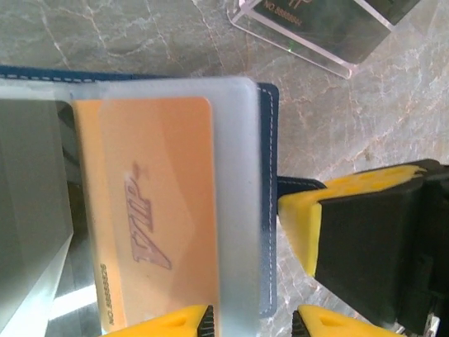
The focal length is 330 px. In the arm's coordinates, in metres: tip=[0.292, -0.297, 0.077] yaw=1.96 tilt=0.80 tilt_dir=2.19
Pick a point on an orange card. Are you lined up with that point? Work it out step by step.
Orange card: pixel (153, 223)
Going straight down, the gripper lands at: (243, 313)
Offset right in the image ≈ -0.011 m
Offset up in the image ≈ 0.024 m
Image right, in the arm's axes = (cos(yaw), sin(yaw)) = (cos(1.96), sin(1.96)) = (-0.379, 0.925)
Image up, in the arm's axes = (-sin(yaw), cos(yaw)) = (-0.925, -0.379)
Move = offset right * image right + offset up * image up = -0.011 * (-0.379, 0.925) + 0.024 * (-0.925, -0.379) = (-0.018, -0.019) m
Target = tip + move = (0.292, -0.297) + (-0.018, -0.019) = (0.274, -0.316) m
Length of the move = sqrt((-0.018)^2 + (-0.019)^2) = 0.026 m
Lined up (within 0.02 m)? 0.026 >= 0.02, so no
